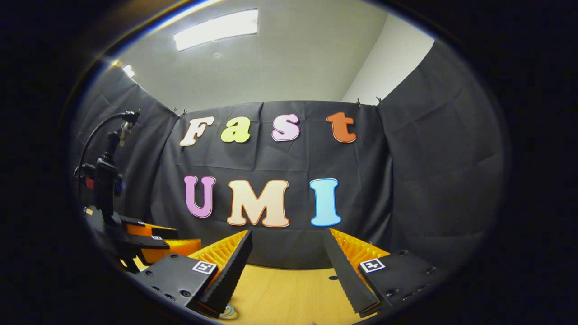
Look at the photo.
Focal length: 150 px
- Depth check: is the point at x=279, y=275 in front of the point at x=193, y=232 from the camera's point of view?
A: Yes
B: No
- A
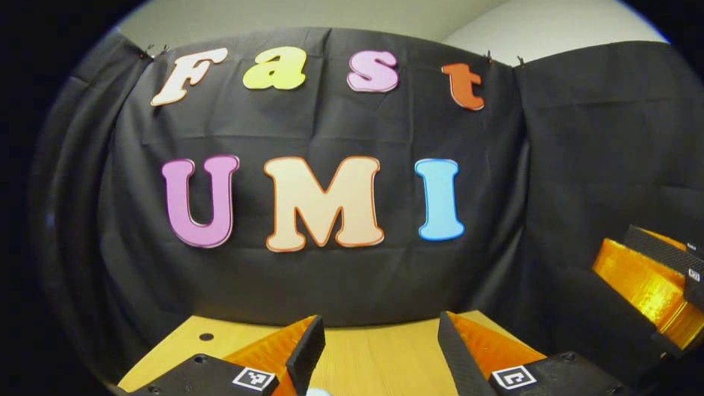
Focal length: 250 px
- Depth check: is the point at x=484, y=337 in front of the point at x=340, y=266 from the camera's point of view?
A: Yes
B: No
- A
